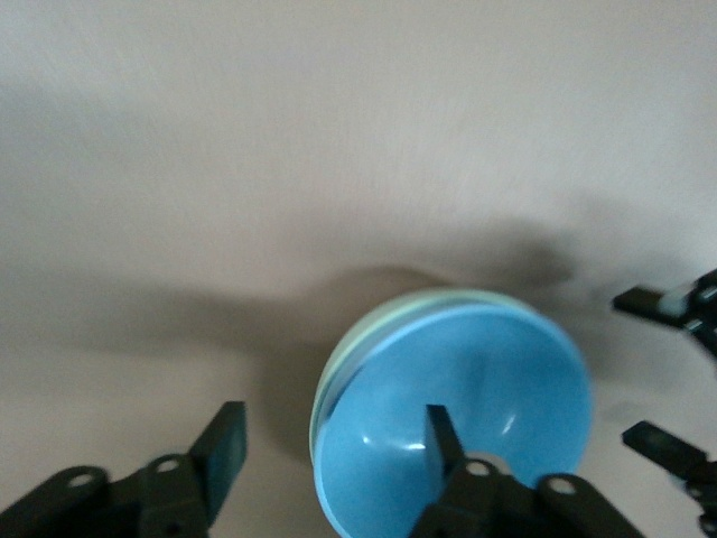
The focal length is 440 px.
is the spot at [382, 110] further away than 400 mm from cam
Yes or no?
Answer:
No
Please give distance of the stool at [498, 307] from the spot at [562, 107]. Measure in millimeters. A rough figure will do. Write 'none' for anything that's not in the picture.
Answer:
none
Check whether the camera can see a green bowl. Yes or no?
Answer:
Yes
